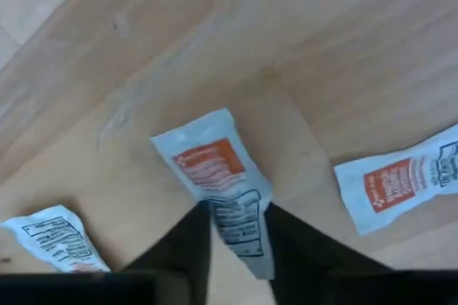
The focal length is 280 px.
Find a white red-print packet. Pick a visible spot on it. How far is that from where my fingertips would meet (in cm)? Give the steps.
Where the fingertips would meet: at (231, 209), depth ≈ 11.0 cm
White red-print packet: at (201, 149), depth ≈ 8.5 cm
Ahead = object depth - fingertip depth = 8.5 - 11.0 = -2.5 cm
Right of the fingertips ≈ -1.1 cm
Down from the fingertips ≈ -2.2 cm
Total distance = √(ahead² + right² + down²) = √((-2.5)² + (-1.1)² + (-2.2)²) = 3.5 cm
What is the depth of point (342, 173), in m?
0.092
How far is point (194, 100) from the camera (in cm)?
8.3
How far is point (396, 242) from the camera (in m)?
0.106
